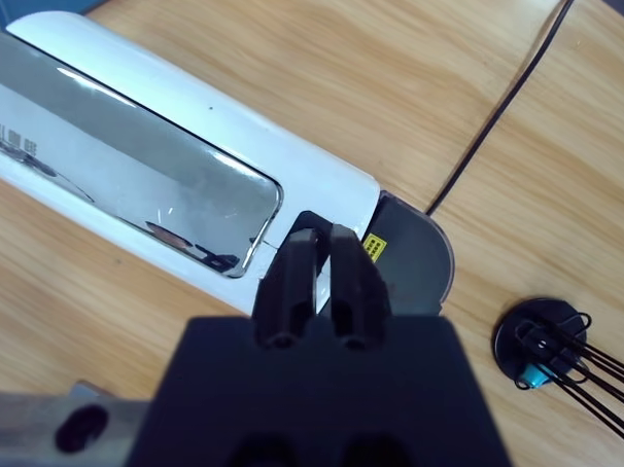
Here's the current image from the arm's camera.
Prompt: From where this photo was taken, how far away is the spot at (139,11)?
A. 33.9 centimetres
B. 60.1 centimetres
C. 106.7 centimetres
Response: A

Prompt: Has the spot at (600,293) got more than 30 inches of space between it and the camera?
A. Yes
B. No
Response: B

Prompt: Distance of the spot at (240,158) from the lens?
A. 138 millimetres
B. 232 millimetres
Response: A

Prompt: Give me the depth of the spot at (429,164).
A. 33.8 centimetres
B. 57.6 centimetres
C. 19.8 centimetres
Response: A

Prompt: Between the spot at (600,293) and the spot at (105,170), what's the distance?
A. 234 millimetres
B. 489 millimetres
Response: B

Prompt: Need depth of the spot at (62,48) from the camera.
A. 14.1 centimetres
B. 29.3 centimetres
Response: A

